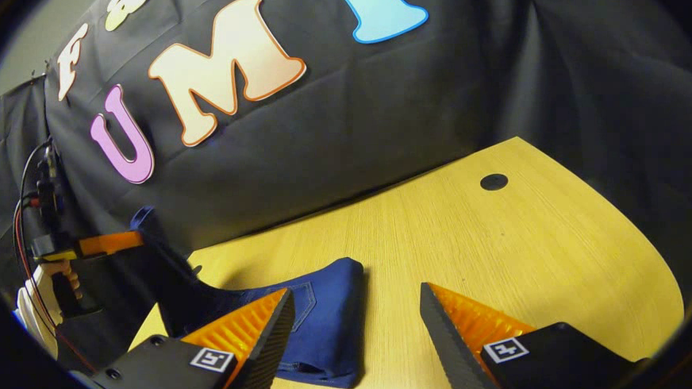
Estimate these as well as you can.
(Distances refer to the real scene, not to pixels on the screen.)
1. How far apart, point to point, are pixel (470, 147) and pixel (397, 139)? Tell me briefly.
Estimated: 19 centimeters.
2. Is pixel (394, 110) out past 20 centimeters from the camera? True or false?
true
3. Range to pixel (360, 35)? Answer in a sentence.
I'd estimate 42 centimeters.
4. what is distance between pixel (263, 214) and pixel (360, 35)
Tell me briefly.
Straight line: 56 centimeters.
5. Give the depth of pixel (259, 227) relative to the camera. Tell me briefly.
Roughly 71 centimeters.
6. Which one's nearer, pixel (470, 147) or pixel (263, 214)? Tell me briefly.
Pixel (470, 147), by the look of it.
7. I want to know how far pixel (249, 262) is from the camera. Answer in a sentence.
That's 59 centimeters.
